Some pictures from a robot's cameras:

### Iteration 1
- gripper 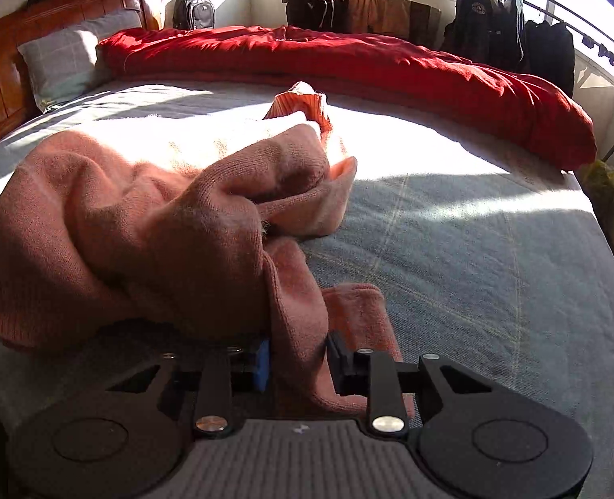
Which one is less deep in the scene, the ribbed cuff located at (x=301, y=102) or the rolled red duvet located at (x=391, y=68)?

ribbed cuff


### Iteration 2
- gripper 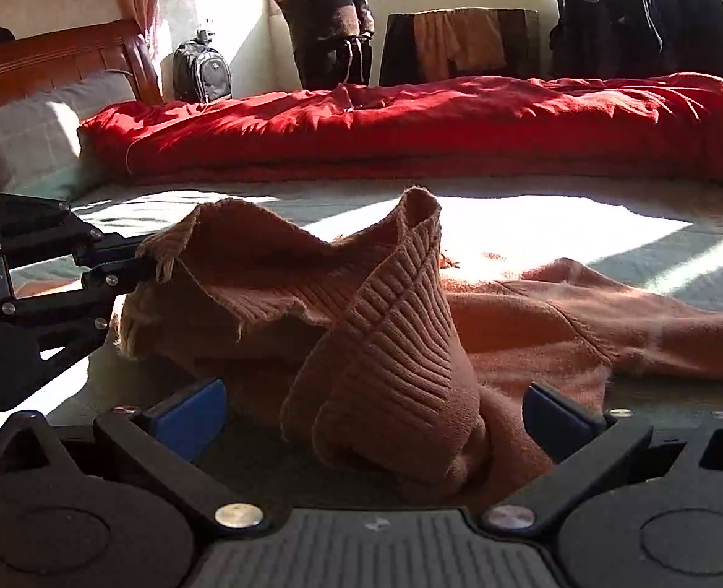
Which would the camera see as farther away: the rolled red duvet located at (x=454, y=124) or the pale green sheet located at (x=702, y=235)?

rolled red duvet

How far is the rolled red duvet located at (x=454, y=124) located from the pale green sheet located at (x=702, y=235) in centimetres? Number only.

46.8

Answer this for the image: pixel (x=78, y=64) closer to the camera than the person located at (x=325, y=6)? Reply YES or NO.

YES.


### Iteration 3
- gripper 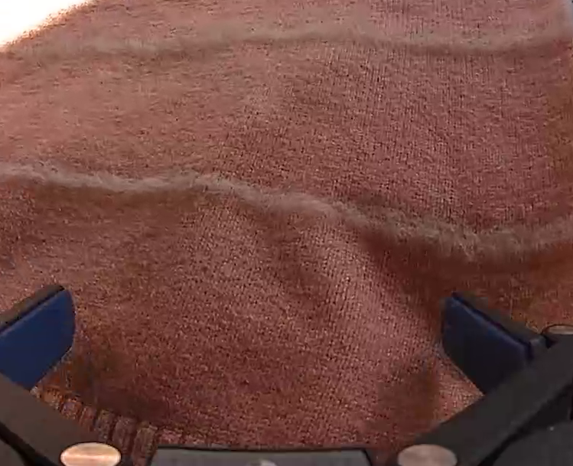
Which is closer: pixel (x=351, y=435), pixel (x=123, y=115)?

pixel (x=351, y=435)

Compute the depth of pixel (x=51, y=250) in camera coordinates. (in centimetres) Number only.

18.4

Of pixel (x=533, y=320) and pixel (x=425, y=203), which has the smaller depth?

pixel (x=533, y=320)

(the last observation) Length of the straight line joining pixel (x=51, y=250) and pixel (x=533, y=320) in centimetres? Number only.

15.4

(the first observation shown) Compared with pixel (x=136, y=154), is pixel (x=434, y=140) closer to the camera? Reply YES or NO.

NO.

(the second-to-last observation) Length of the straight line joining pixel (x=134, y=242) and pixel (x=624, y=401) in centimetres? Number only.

33.5

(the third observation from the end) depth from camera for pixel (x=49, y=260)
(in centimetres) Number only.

13.0

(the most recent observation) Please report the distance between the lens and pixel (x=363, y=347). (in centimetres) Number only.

15.3

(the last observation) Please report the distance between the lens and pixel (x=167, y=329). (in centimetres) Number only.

16.1

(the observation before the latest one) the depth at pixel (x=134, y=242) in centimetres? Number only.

24.3

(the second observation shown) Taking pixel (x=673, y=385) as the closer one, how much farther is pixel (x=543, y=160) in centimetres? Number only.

45.0

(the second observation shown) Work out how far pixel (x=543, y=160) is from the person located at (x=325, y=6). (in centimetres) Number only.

123.3

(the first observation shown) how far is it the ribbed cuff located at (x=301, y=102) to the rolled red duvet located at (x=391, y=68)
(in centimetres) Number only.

36.5

